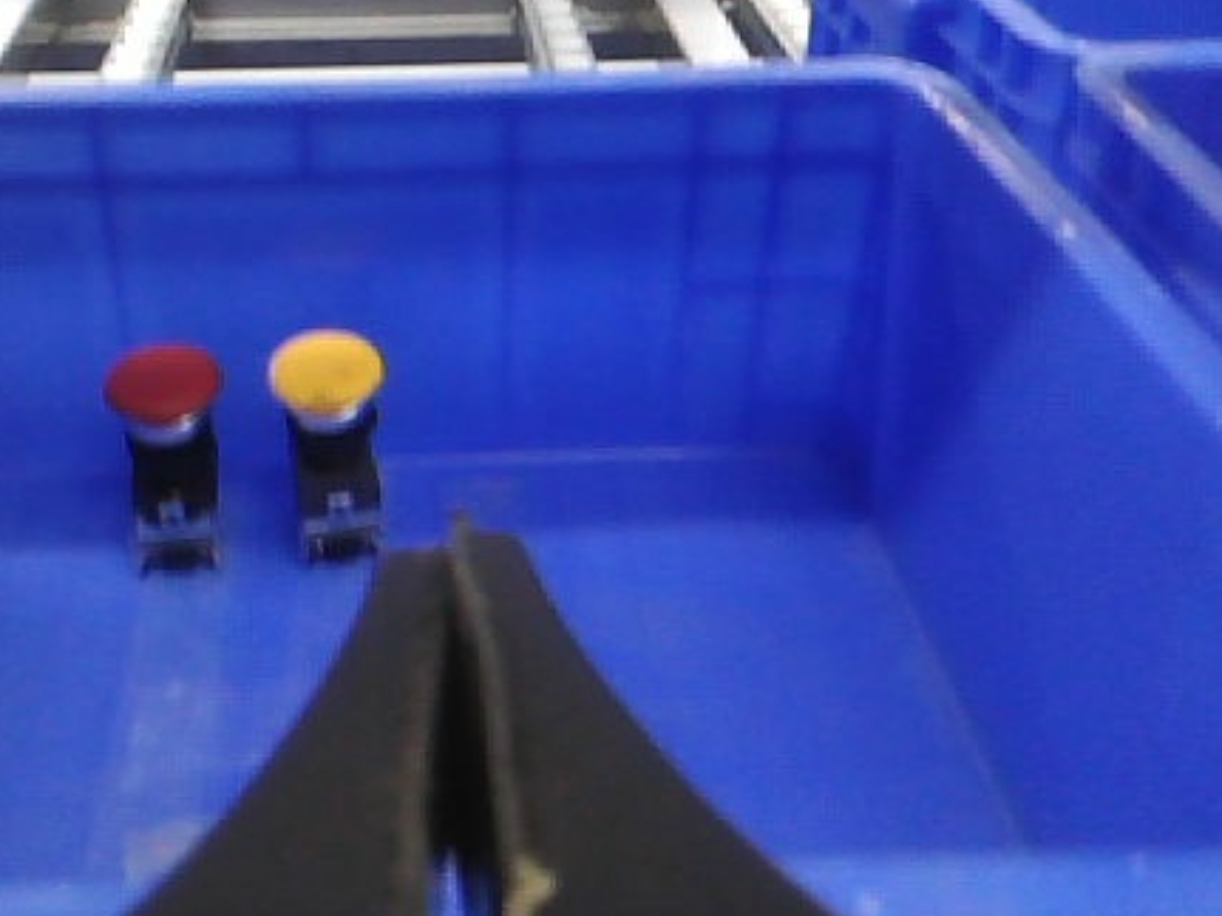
Does the yellow button at (324,370) come in wider than 2 centimeters? Yes
If the red button at (160,384) marks the destination, how far should the yellow button at (324,370) travel left/right, up/down and forward/back as the camera sees it? Left: 5.5 centimeters, down: 0.4 centimeters, back: 0.2 centimeters
Does the width of the red button at (160,384) exceed 8 centimeters? No
